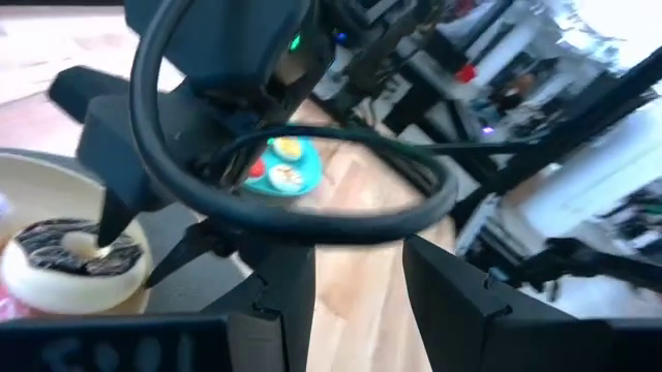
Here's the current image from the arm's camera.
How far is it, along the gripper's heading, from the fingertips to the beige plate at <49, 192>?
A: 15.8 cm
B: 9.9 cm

A: 15.8 cm

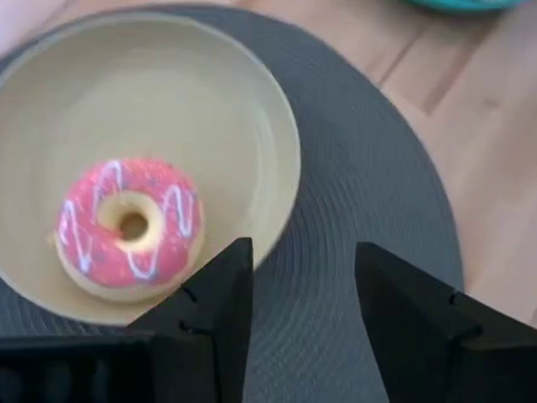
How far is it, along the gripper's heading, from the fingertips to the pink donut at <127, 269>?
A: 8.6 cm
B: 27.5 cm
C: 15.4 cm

A: 8.6 cm

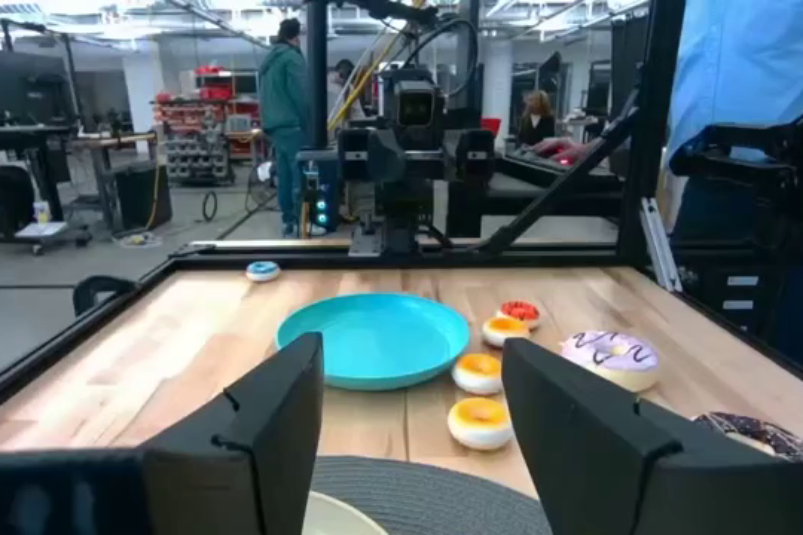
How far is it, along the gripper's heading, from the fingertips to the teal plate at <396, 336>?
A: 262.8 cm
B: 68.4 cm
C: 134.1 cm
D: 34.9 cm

D: 34.9 cm

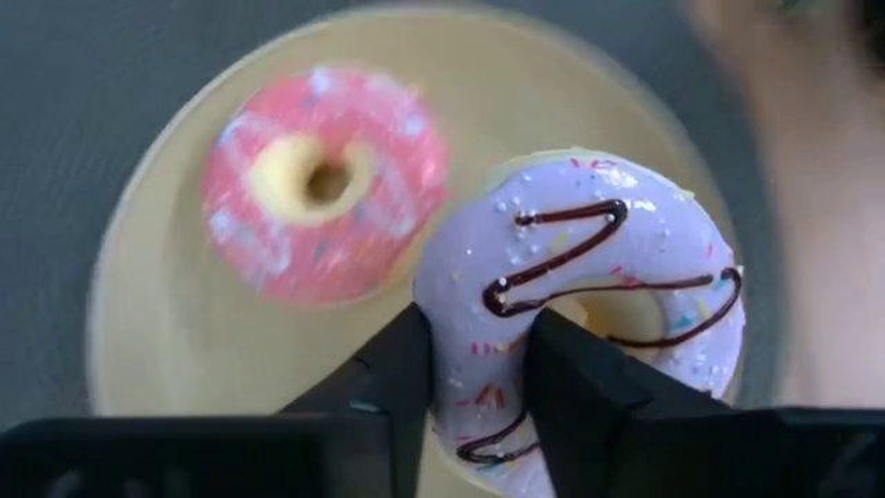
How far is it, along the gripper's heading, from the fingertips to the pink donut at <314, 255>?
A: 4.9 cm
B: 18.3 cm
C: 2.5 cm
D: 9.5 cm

C: 2.5 cm

